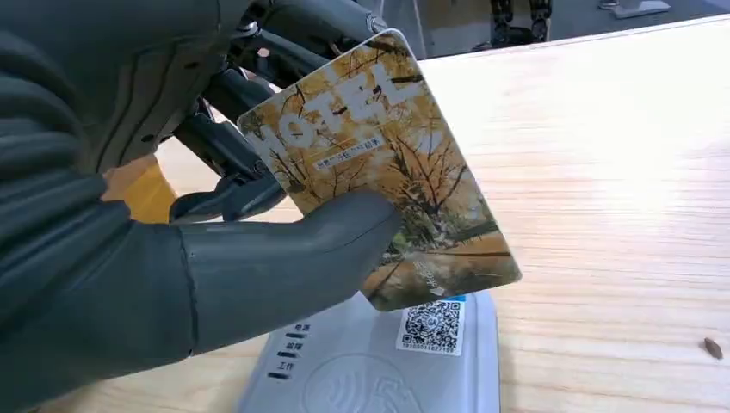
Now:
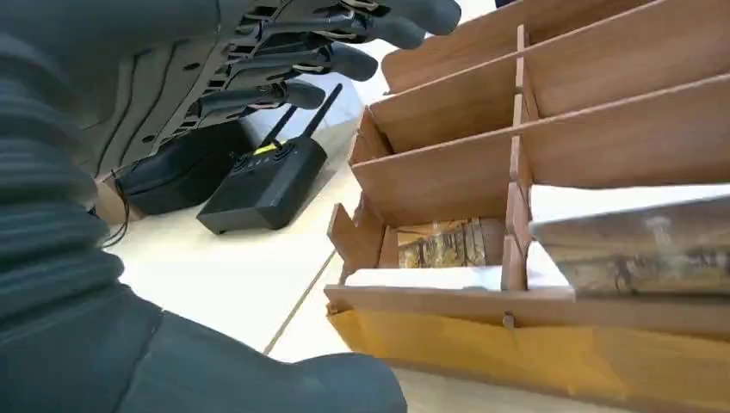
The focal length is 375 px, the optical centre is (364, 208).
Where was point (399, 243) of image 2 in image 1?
out of view
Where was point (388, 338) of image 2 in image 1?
out of view
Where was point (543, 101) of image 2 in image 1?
out of view
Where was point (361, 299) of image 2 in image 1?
out of view
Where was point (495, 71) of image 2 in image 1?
out of view
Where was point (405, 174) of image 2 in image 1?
out of view
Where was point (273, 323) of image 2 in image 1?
out of view
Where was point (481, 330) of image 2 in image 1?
out of view
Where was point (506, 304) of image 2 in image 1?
out of view
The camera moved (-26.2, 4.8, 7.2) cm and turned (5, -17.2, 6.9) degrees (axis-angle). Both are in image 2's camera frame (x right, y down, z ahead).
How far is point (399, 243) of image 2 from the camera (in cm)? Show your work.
Same point in image 1: out of view, so can't triangulate
Depth: about 23.3 cm
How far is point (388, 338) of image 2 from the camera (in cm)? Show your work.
Same point in image 1: out of view, so can't triangulate
Depth: about 19.4 cm
